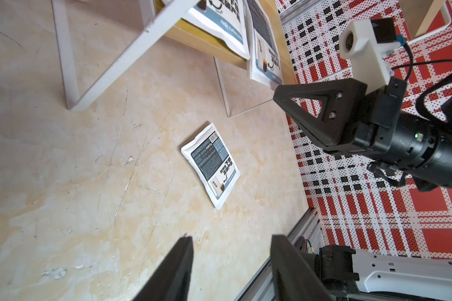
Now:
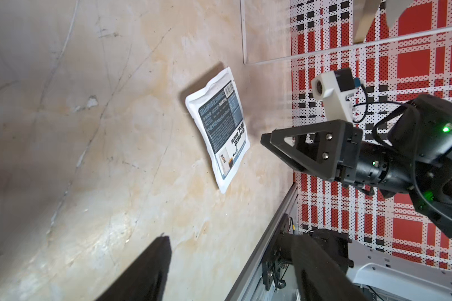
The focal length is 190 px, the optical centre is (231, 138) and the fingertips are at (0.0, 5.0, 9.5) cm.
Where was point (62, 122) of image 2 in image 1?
[118, 169]
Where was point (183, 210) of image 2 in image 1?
[187, 220]
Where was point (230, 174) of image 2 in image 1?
[223, 195]
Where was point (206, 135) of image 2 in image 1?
[198, 169]
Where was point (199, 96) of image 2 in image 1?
[191, 145]
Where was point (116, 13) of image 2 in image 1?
[140, 115]
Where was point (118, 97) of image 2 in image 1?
[142, 154]
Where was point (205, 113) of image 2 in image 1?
[195, 155]
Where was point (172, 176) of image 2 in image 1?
[177, 196]
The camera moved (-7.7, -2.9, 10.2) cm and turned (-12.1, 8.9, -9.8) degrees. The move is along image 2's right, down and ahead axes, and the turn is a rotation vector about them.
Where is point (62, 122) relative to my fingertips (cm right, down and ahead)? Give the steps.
Match in image 1: (118, 169)
Lens distortion: small, but non-square pixels can throw off triangulation
Depth ≈ 10.2 cm
Right of the camera = (x − centre x) × depth ÷ focal length = (62 − 231) × 10.2 ÷ 190 = -9.1 cm
Down from the camera = (y − centre y) × depth ÷ focal length = (122 − 138) × 10.2 ÷ 190 = -0.9 cm
Offset = (right, down, depth) − fingertips = (-9.1, -0.9, 10.2) − (0.0, 5.0, 9.5) = (-9.1, -5.9, 0.7) cm
Would closing now pinch that exact spot? no
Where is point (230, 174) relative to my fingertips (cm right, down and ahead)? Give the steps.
Match in image 1: (223, 195)
Lens distortion: small
Without the rotation = (223, 195) rotated by (12.1, -8.9, 9.8) degrees = (188, 150)
Disparity in x = 188 − 230 = -42 px
Pixels from centre = 188 − 231 = -43 px
Depth = (focal length × move right − pixels from centre × move ahead) ÷ disparity = (190 × (-7.7) − (-43) × 10.2) ÷ (-42) = (-1463 − (-438.6)) ÷ (-42) = -1024.4 ÷ (-42) = 24.4 cm
Right of the camera ≈ -0.1 cm
Down from the camera ≈ 4.4 cm
Offset = (right, down, depth) − fingertips = (-0.1, 4.4, 24.4) − (0.0, 5.0, 9.5) = (-0.1, -0.6, 14.9) cm
Would closing now pinch that exact spot? no
